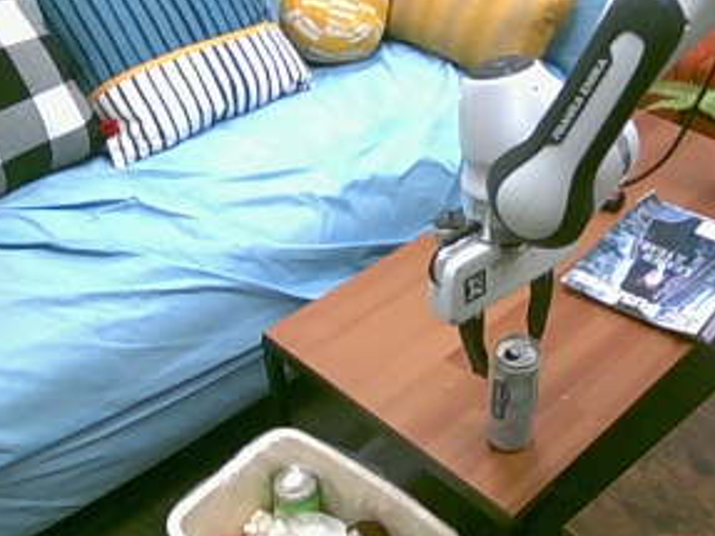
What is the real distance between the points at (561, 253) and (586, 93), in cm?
32.8
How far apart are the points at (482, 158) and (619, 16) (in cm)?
23.7
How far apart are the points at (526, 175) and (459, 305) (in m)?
0.209
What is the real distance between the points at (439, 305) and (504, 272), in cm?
8.0
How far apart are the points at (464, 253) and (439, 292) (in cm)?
4.8
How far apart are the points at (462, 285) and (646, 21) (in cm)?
34.9
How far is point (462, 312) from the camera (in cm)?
100.8
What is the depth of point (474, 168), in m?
0.975
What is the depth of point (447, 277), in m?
0.985
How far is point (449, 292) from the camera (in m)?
0.988
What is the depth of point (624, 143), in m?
0.913
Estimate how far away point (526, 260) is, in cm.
105.5
